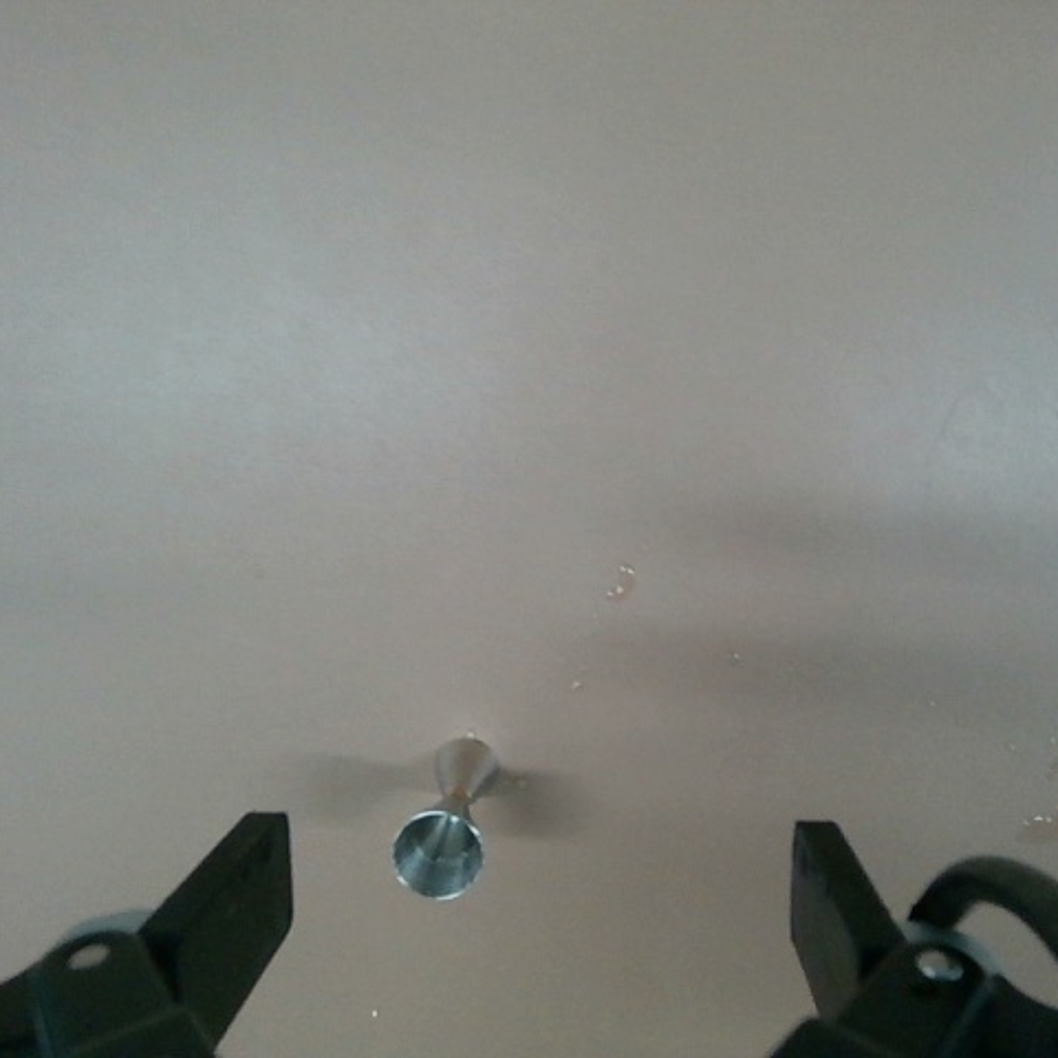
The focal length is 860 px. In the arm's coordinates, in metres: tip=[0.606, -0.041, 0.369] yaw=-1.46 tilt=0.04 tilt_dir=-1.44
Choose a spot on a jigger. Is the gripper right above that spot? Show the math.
Jigger: at (446, 829)
Where the gripper would land: (557, 585)
Offset right in the picture ≈ -0.062 m
Offset up in the picture ≈ -0.120 m
Picture right, in the arm's axes = (cos(yaw), sin(yaw)) = (cos(-1.46), sin(-1.46)) = (0.111, -0.994)
Picture up, in the arm's axes = (-sin(yaw), cos(yaw)) = (0.994, 0.111)
Move = offset right × picture right + offset up × picture up = -0.062 × (0.111, -0.994) + (-0.120) × (0.994, 0.111) = (-0.126, 0.048) m
New position = tip + move = (0.606, -0.041) + (-0.126, 0.048) = (0.480, 0.007) m
Distance to move = √((-0.126)² + 0.048²) = 0.135 m
Lined up (within 0.02 m)? 0.135 ≥ 0.02, so no
